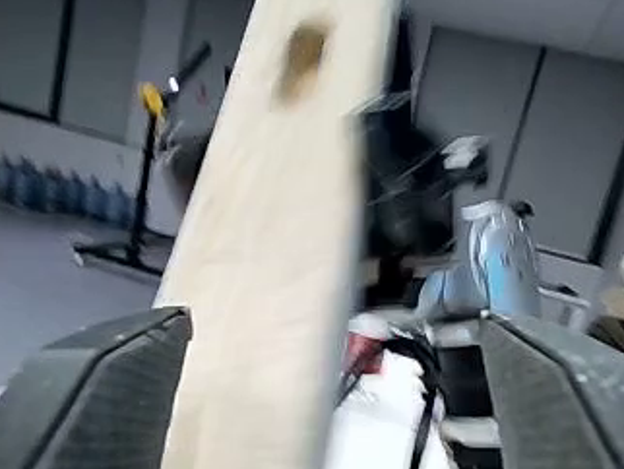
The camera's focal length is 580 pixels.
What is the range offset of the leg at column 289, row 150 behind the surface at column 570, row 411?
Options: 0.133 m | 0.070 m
0.133 m
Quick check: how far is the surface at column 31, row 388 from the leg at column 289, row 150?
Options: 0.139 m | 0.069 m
0.139 m
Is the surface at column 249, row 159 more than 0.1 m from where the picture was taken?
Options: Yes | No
Yes
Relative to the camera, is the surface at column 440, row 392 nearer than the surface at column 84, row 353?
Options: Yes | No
No
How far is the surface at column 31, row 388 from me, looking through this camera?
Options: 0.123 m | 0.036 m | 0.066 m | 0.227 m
0.066 m
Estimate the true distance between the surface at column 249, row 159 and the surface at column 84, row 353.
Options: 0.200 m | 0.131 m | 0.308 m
0.131 m
